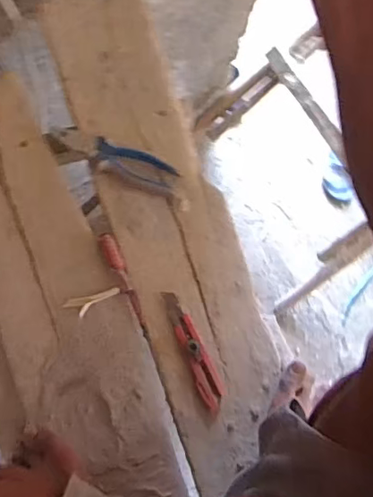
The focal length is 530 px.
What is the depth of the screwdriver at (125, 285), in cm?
74.2
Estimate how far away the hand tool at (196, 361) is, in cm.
73.0
